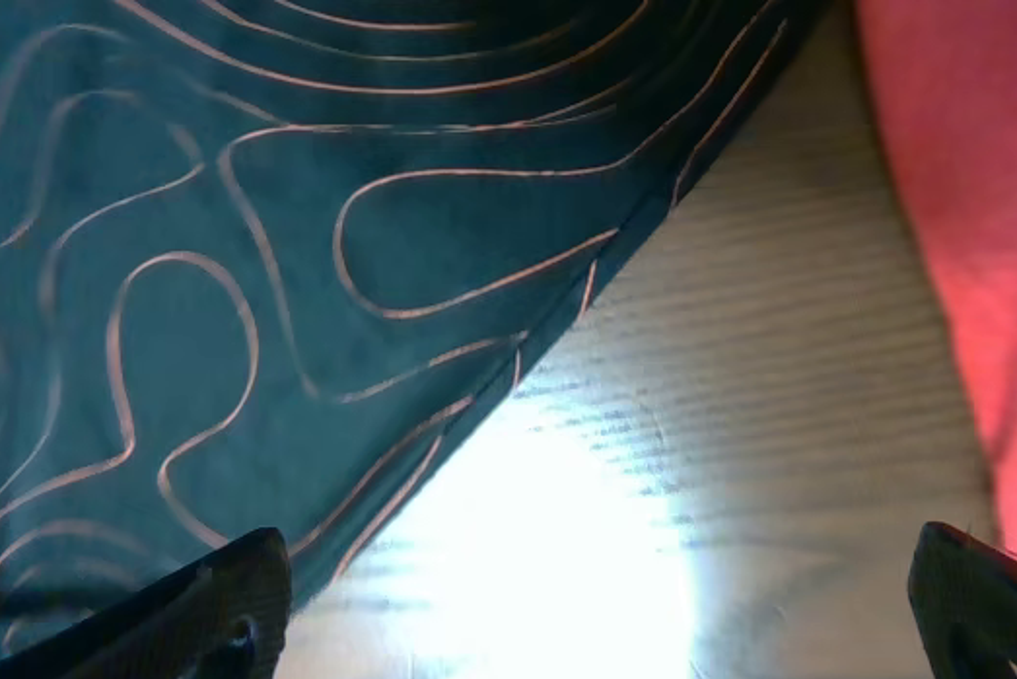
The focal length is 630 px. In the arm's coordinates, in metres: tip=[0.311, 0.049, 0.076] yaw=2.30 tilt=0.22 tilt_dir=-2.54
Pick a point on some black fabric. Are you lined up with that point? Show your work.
Black fabric: at (321, 195)
Going straight down, the gripper lands at: (587, 405)
Offset right in the image ≈ -0.070 m
Offset up in the image ≈ 0.058 m
Image right, in the arm's axes = (cos(yaw), sin(yaw)) = (cos(2.30), sin(2.30)) = (-0.666, 0.746)
Image up, in the arm's axes = (-sin(yaw), cos(yaw)) = (-0.746, -0.666)
Move = offset right · image right + offset up · image up = -0.070 · (-0.666, 0.746) + 0.058 · (-0.746, -0.666) = (0.003, -0.091) m
Target = tip + move = (0.311, 0.049) + (0.003, -0.091) = (0.314, -0.042) m
Length of the move = √(0.003² + (-0.091)²) = 0.091 m
Lined up (within 0.02 m)? 0.091 ≥ 0.02, so no
